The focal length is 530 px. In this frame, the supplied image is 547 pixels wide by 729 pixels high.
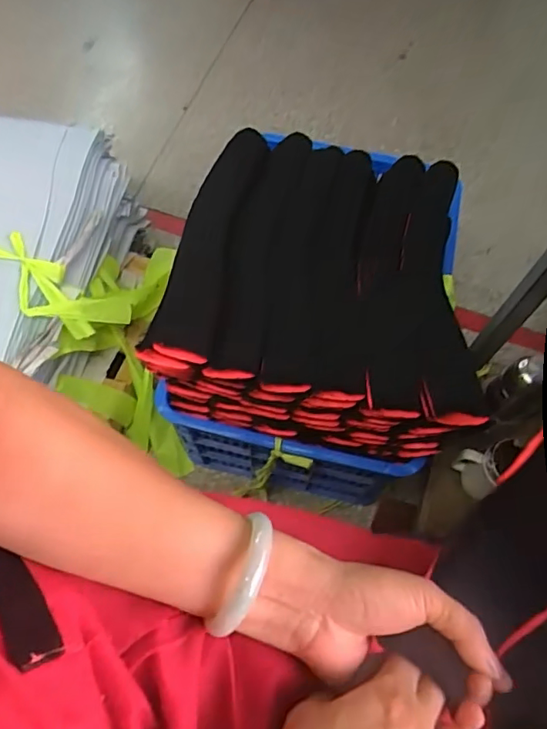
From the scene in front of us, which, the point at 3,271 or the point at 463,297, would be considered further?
the point at 463,297

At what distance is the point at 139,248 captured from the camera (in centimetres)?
119.1

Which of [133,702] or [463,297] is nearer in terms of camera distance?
[133,702]

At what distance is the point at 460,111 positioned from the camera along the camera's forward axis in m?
1.52

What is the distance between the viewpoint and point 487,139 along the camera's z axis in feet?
5.21

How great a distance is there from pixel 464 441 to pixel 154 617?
26.32 inches

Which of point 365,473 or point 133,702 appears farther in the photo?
point 365,473

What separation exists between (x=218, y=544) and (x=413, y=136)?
4.933 feet

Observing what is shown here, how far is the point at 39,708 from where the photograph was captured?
229 millimetres

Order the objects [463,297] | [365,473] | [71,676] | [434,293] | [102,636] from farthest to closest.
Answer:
[463,297] > [434,293] > [365,473] > [102,636] > [71,676]

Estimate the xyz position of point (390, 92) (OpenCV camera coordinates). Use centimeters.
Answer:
(33.4, -77.2, 149.9)

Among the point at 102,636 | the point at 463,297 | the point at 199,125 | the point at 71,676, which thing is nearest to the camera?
the point at 71,676

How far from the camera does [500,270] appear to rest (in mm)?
1202

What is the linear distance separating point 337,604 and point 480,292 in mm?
1058

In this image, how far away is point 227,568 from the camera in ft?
0.95

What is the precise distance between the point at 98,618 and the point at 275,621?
0.10 m

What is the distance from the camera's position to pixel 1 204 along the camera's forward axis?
1135 millimetres

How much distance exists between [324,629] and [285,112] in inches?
57.15

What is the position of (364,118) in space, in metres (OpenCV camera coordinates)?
(0.257, -0.692, 1.482)

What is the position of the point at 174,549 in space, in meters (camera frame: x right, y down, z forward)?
(-0.054, 0.100, 0.286)

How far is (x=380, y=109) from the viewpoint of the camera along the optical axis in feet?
4.88

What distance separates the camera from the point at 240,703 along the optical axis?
294mm

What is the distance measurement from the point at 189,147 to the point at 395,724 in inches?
60.83
